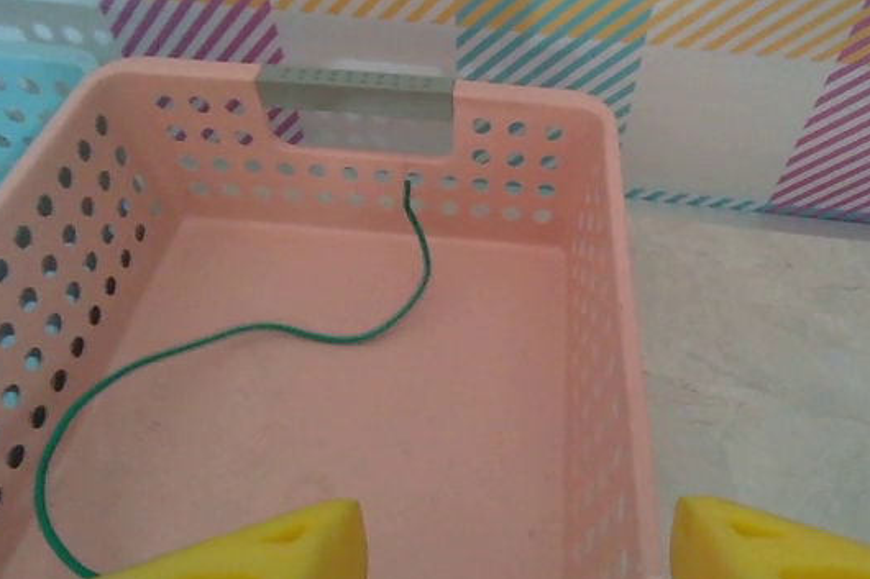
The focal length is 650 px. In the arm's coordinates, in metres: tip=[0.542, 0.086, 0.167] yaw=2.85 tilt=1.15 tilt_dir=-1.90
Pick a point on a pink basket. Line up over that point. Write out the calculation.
Pink basket: at (601, 304)
Spot straight below the gripper: below the image
Error right in the image ≈ 0.035 m
Error up in the image ≈ 0.103 m
Image right, in the arm's axes = (cos(yaw), sin(yaw)) = (cos(2.85), sin(2.85)) = (-0.958, 0.287)
Image up, in the arm's axes = (-sin(yaw), cos(yaw)) = (-0.287, -0.958)
Move = error right × image right + error up × image up = 0.035 × (-0.958, 0.287) + 0.103 × (-0.287, -0.958) = (-0.063, -0.089) m
Goal = tip + move = (0.542, 0.086) + (-0.063, -0.089) = (0.479, -0.003) m
Distance to move = √((-0.063)² + (-0.089)²) = 0.109 m
Lined up before moving (within 0.02 m)? 0.109 ≥ 0.02, so no
